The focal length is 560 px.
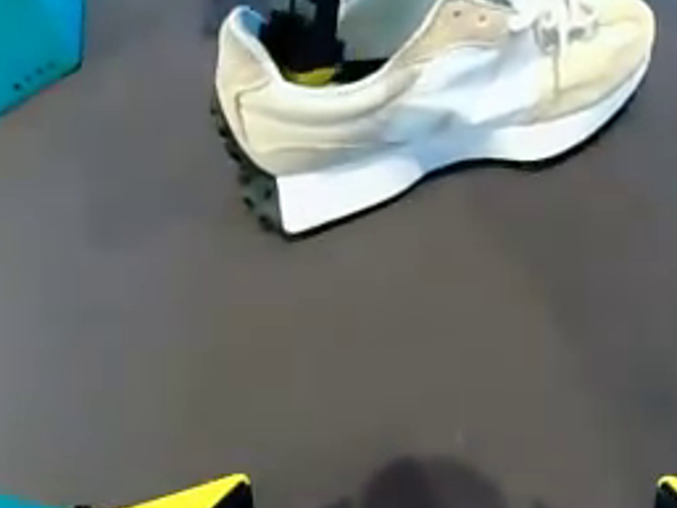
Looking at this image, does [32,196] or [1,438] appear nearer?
[1,438]

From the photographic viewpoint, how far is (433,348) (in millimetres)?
277

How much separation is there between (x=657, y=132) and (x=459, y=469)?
0.254 m

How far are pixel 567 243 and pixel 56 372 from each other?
31.6 centimetres

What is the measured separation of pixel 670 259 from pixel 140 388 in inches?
12.17

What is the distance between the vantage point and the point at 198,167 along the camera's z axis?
0.371 meters

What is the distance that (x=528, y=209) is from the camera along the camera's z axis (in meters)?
0.308

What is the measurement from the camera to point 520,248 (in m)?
0.296

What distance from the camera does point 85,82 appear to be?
45.6cm

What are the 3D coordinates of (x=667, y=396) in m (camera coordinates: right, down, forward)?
(0.163, 0.072, 0.238)

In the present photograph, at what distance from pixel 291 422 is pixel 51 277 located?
203 millimetres

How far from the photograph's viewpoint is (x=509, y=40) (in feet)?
0.838

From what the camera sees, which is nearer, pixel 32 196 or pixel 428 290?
pixel 428 290

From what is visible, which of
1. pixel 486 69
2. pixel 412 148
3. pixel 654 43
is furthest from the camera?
pixel 654 43

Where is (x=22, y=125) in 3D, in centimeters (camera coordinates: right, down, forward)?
(-29.8, -11.8, 44.8)

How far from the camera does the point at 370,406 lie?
26.8 cm

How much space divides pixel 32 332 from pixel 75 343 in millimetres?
41

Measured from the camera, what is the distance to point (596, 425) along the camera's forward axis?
0.787 ft

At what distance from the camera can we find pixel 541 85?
283mm

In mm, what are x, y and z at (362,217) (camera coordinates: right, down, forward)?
(14, -21, 325)

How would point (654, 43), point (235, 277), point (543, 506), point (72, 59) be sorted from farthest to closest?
1. point (72, 59)
2. point (654, 43)
3. point (235, 277)
4. point (543, 506)

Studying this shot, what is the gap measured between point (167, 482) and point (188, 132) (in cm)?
23.9

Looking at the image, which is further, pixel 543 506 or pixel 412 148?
pixel 412 148
